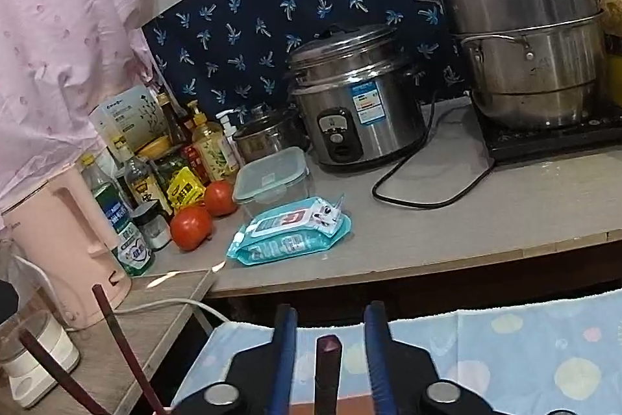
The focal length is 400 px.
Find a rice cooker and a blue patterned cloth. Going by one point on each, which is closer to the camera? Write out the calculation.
Rice cooker: at (353, 93), depth ≈ 70.5 cm
Blue patterned cloth: at (223, 43), depth ≈ 100.5 cm
Depths: 70.5 < 100.5
Closer to the camera: rice cooker
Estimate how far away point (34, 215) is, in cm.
49.4
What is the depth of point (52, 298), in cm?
53.4
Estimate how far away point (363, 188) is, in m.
0.725
